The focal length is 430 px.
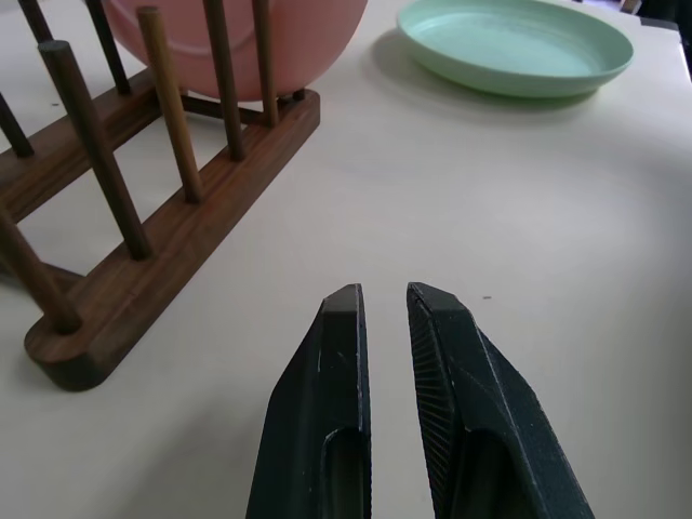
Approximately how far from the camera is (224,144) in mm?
267

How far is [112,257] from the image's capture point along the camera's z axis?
0.558 ft

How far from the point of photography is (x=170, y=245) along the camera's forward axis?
17.9 cm

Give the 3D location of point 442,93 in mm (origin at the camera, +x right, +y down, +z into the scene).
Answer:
(73, -127, 321)

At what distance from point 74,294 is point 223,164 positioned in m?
0.096

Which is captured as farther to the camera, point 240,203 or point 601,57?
point 601,57

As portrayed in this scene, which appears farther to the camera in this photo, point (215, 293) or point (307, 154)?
point (307, 154)

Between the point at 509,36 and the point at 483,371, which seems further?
the point at 509,36

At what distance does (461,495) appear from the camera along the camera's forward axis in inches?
2.54

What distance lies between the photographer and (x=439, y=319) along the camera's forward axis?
7.8 centimetres

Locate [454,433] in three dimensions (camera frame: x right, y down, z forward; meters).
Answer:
(0.015, 0.025, 0.061)

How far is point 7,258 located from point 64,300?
23mm

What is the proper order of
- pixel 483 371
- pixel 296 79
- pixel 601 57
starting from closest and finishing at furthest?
pixel 483 371 → pixel 296 79 → pixel 601 57

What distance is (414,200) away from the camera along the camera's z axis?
0.777ft

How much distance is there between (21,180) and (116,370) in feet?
0.397

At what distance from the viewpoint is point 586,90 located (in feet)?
1.034

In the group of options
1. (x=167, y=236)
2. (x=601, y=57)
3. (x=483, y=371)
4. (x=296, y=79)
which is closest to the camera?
(x=483, y=371)

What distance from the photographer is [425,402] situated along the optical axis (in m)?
0.078

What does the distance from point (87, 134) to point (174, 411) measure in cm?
9.9

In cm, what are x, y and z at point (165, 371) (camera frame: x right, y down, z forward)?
(-6.9, 4.2, 16.2)

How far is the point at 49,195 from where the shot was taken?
0.738ft

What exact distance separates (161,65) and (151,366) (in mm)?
113

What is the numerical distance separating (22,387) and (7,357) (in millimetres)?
17
